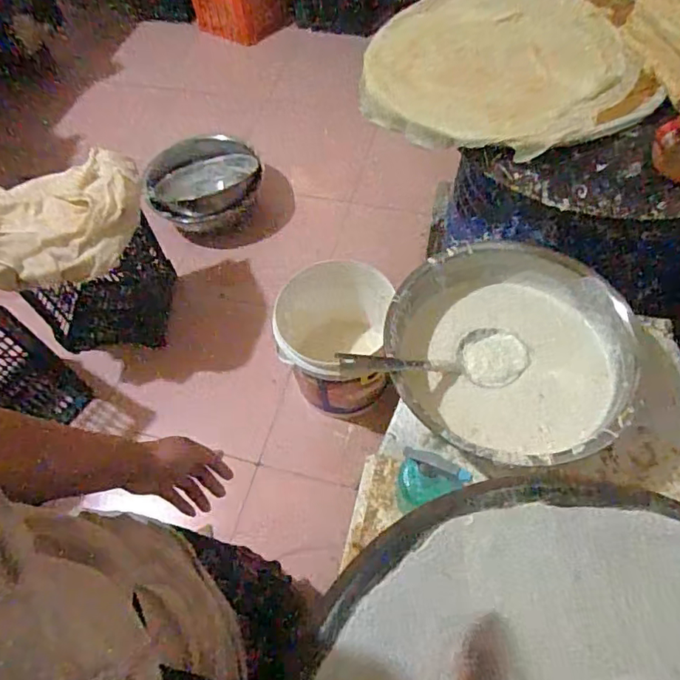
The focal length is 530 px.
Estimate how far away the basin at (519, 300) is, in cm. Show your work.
Opposite edges: (384, 351), (639, 351)
Real size ~ 42.4 cm
Size in the image = 639 - 384 = 255 px
Depth = focal length * real size / size in the image = 530 * 42.4 / 255 = 88.1 cm
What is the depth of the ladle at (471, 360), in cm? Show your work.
Opposite edges: (335, 357), (530, 357)
Real size ~ 31.8 cm
Size in the image = 530 - 335 = 195 px
Depth = focal length * real size / size in the image = 530 * 31.8 / 195 = 86.4 cm
